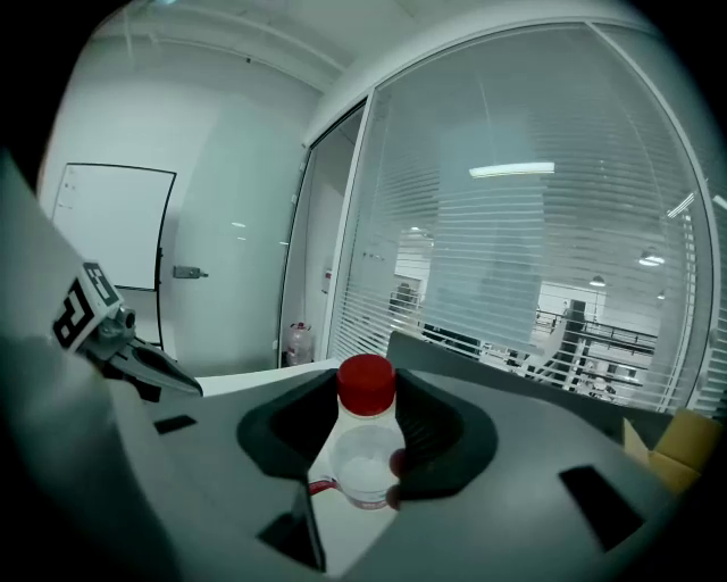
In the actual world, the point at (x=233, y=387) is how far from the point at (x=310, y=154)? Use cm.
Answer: 197.5
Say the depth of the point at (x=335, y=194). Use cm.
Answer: 202.5
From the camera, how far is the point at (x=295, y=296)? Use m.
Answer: 1.816
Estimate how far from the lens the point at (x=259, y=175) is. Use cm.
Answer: 117.9
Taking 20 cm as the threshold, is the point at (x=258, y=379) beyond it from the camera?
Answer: Yes
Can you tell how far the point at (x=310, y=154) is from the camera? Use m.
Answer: 1.452
